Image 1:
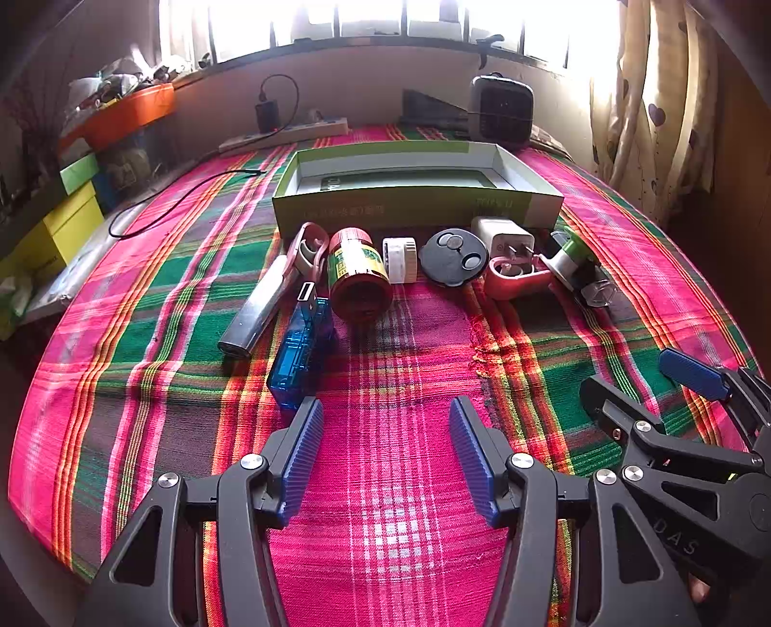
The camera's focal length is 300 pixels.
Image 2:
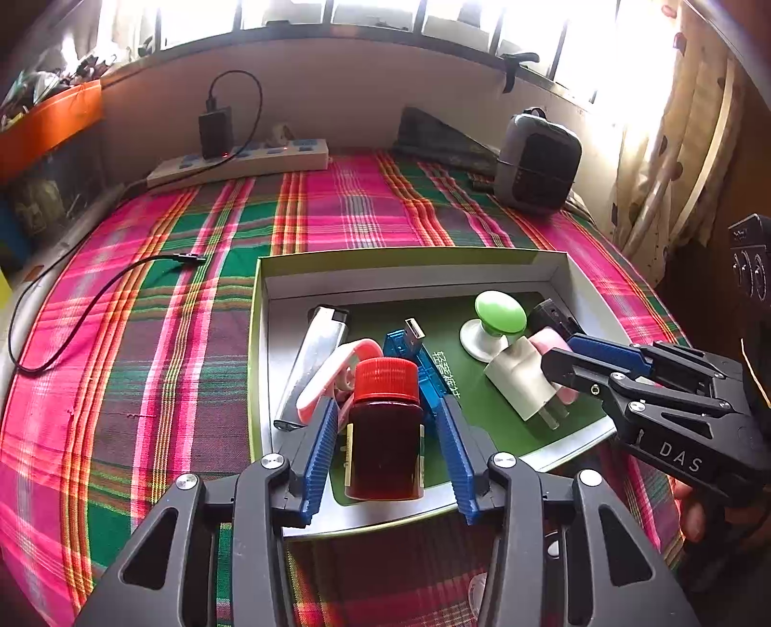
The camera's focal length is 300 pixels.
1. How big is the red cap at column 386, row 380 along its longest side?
About 2.6 cm
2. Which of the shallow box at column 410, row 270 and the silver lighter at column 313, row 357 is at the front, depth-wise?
The silver lighter
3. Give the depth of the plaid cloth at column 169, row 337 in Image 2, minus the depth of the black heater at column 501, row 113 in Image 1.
-22.1 cm
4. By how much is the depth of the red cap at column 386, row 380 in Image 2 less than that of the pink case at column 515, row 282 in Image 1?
4.6 cm
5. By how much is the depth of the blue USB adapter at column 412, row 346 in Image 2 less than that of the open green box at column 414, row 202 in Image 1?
6.2 cm
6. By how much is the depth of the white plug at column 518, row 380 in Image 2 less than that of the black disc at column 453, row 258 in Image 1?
2.6 cm
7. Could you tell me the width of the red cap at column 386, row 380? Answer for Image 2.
About 1.7 cm
